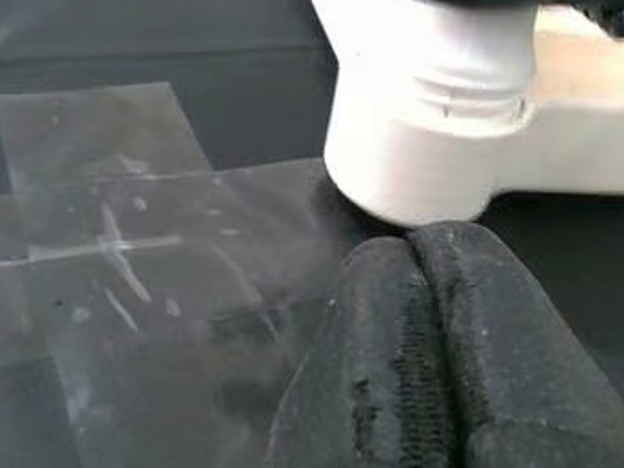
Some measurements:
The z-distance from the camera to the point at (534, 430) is 0.060 metres.
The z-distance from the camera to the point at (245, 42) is 0.282 metres.
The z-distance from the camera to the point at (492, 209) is 0.216 metres.
